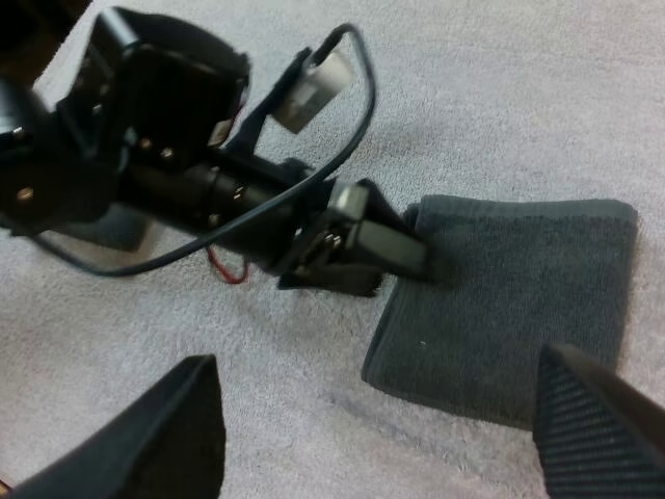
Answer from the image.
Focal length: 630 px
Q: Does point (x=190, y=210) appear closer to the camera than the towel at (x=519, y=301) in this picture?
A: Yes
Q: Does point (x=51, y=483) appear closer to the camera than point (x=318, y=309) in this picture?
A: Yes
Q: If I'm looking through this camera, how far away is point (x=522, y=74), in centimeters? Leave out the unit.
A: 48.2
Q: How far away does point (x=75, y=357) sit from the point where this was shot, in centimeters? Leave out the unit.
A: 51.3
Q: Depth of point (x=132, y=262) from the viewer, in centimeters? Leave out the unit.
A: 53.3
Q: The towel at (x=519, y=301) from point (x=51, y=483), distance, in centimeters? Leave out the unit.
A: 36.8
